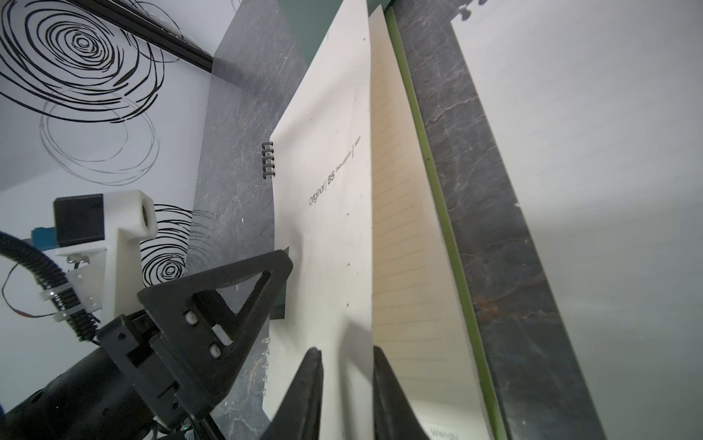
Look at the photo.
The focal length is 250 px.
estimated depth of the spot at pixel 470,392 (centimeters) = 11.2
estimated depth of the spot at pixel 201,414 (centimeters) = 12.4
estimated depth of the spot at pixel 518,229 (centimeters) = 10.7
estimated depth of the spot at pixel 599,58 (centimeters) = 9.5
